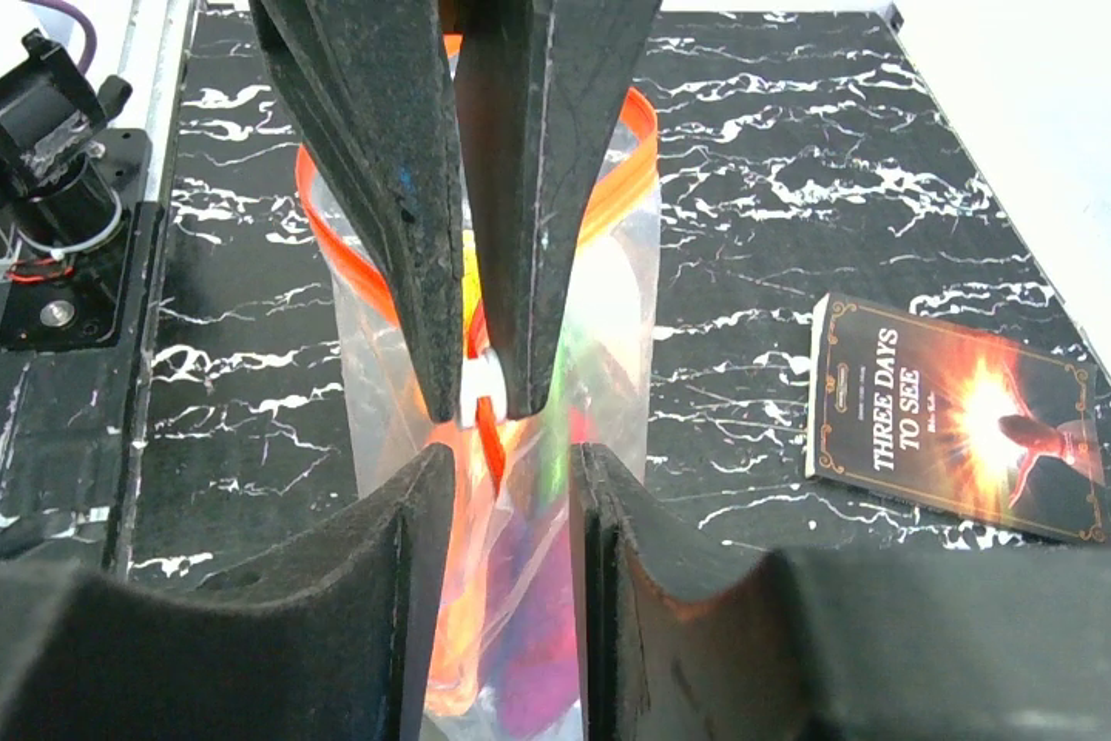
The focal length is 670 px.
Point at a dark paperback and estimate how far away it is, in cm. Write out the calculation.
Pixel: (955, 416)
Opposite edges: (812, 382), (1102, 457)
Apparent size = sqrt((1102 - 812)**2 + (457 - 382)**2) = 300 px
Physical size ~ 21.3 cm
Distance from the camera = focal length * physical size / apparent size = 670 * 21.3 / 300 = 47.6 cm
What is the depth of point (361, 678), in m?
0.079
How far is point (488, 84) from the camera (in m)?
0.107
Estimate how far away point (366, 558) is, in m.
0.082
